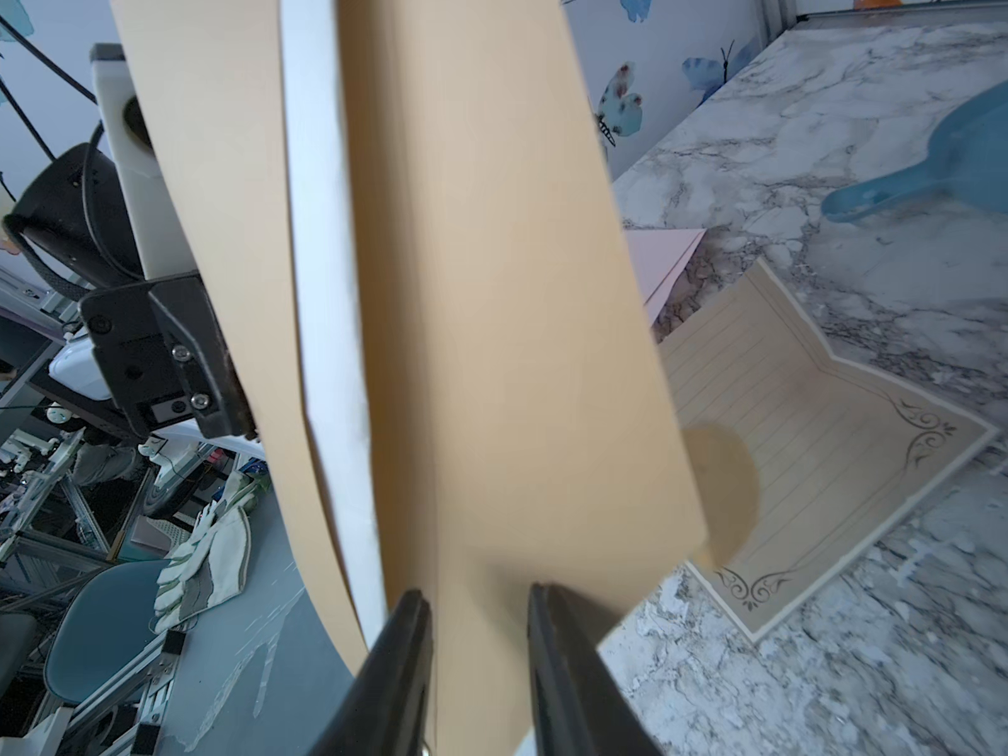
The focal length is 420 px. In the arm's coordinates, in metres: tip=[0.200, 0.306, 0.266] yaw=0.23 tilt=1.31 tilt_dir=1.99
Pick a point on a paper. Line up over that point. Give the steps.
Paper: at (854, 442)
Going straight down, the gripper lands at: (494, 628)
Error right in the picture ≈ 0.141 m
Error up in the picture ≈ 0.144 m
Picture right, in the arm's axes = (cos(yaw), sin(yaw)) = (cos(0.23), sin(0.23)) = (0.974, 0.228)
Picture up, in the arm's axes = (-sin(yaw), cos(yaw)) = (-0.228, 0.974)
Move = error right × picture right + error up × picture up = 0.141 × (0.974, 0.228) + 0.144 × (-0.228, 0.974) = (0.105, 0.172) m
Target = tip + move = (0.200, 0.306) + (0.105, 0.172) = (0.305, 0.478) m
Distance to move = √(0.105² + 0.172²) = 0.202 m
Lined up before the move (within 0.02 m)? 0.202 ≥ 0.02, so no
